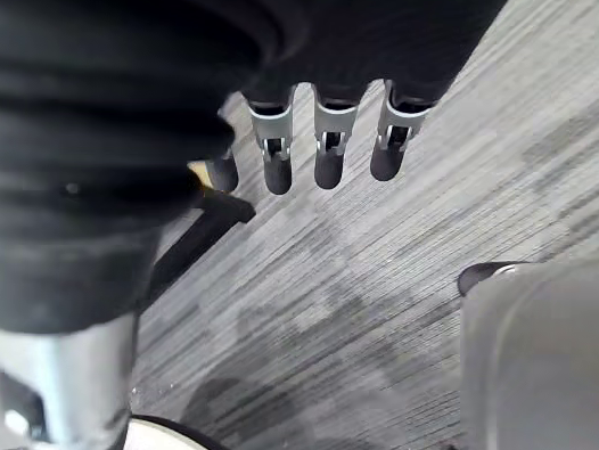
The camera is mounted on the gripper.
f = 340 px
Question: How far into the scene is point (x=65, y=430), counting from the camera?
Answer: 93 millimeters

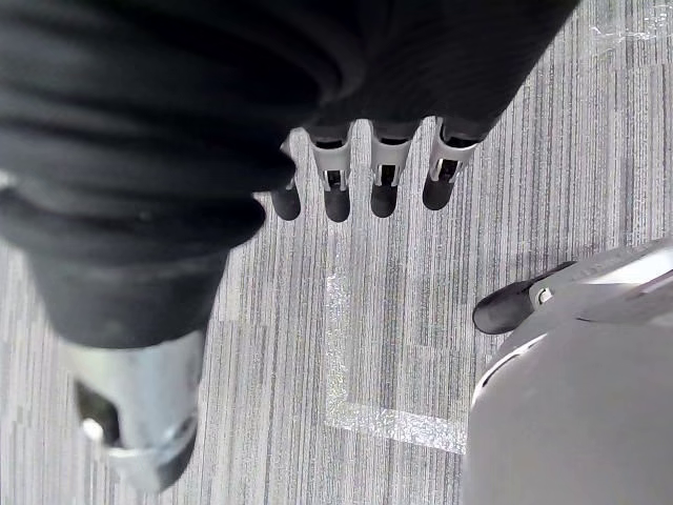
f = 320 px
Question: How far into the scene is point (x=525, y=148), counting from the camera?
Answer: 541 millimeters

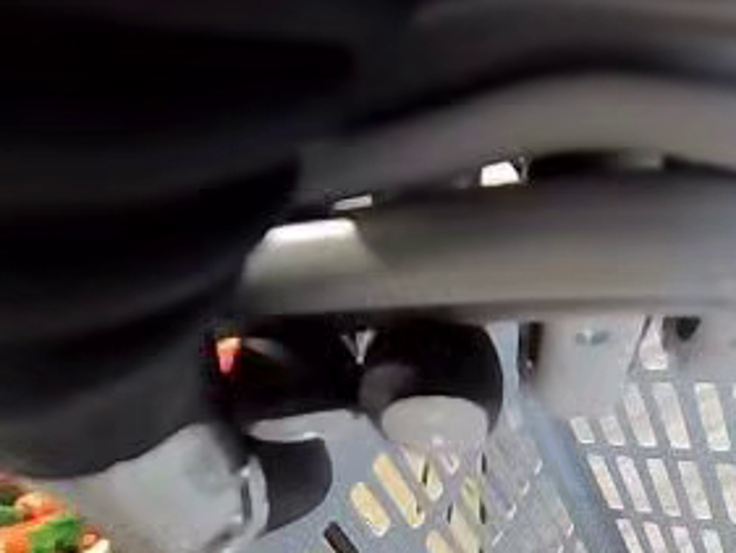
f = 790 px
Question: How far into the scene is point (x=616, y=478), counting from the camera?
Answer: 329 millimeters

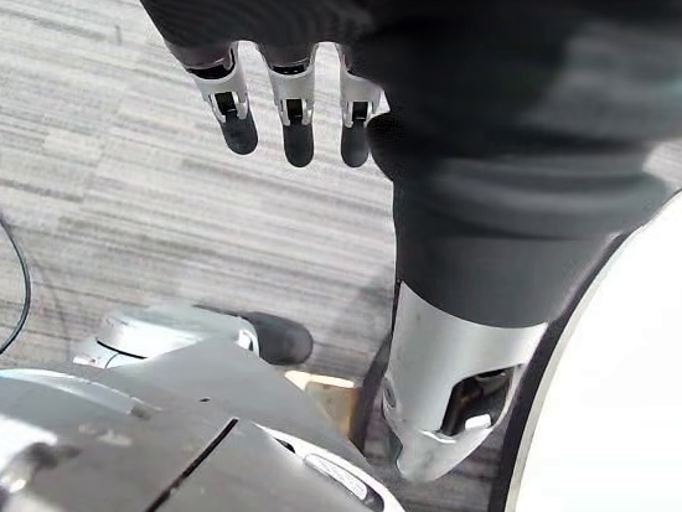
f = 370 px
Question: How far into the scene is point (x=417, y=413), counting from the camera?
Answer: 97 millimeters

